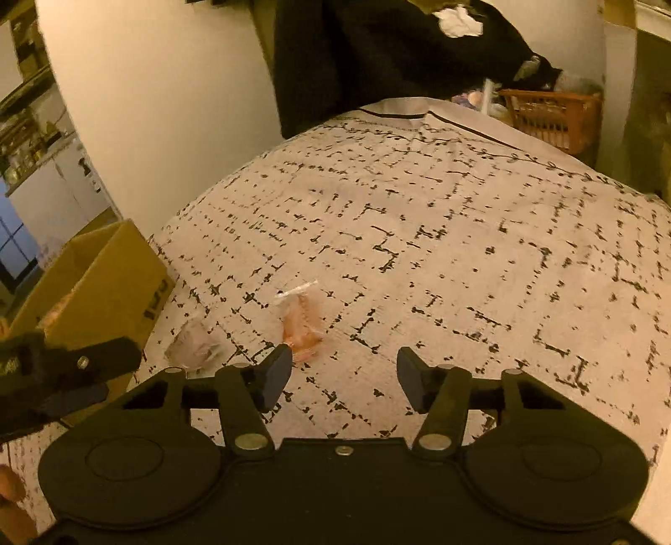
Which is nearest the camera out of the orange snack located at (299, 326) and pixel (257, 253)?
the orange snack located at (299, 326)

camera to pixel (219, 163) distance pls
51.1 inches

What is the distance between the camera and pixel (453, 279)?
8.6 inches

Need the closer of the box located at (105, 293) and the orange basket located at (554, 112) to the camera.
the box

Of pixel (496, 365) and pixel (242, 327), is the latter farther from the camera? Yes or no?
yes

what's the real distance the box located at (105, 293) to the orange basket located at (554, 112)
20.8 inches

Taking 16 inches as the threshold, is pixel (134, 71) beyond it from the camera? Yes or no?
yes

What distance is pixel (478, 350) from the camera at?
6.7 inches

